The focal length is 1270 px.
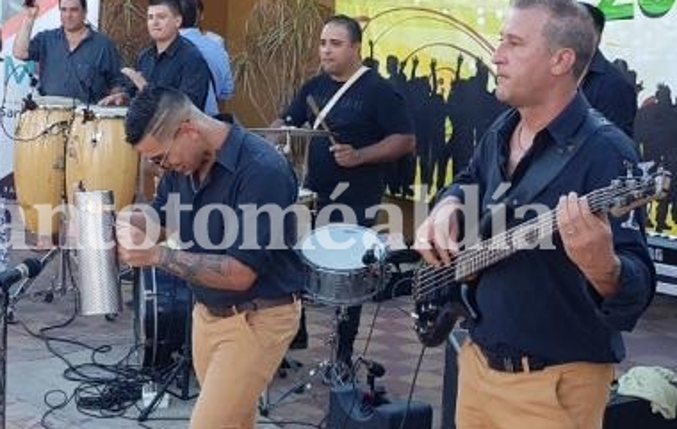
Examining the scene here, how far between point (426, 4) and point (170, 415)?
411 cm

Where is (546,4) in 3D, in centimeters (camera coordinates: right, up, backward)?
(53, 54, -327)

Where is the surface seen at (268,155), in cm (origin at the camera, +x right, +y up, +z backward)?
(-23, 19, -415)

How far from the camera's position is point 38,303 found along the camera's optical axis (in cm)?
873

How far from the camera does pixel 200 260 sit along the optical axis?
13.1ft

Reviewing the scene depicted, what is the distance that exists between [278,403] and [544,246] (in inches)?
140

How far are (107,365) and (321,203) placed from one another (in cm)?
155

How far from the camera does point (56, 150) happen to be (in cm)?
818

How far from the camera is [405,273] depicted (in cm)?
673

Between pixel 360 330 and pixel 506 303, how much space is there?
5118 millimetres

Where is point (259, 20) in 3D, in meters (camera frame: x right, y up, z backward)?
(-0.76, 1.86, -12.10)

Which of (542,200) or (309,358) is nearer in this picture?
(542,200)

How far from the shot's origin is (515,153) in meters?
3.48

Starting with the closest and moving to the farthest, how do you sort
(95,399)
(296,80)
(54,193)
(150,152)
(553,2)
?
(553,2), (150,152), (95,399), (54,193), (296,80)

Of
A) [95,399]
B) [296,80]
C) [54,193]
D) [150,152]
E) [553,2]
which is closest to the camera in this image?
[553,2]

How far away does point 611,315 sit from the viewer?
319cm

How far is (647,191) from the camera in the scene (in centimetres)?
294

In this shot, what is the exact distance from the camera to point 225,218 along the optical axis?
13.5ft

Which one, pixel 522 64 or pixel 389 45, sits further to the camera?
pixel 389 45

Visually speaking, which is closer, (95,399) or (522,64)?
(522,64)

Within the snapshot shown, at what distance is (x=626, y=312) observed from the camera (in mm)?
3158

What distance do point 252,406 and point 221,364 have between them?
0.18 m

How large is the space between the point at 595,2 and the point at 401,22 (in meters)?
1.65
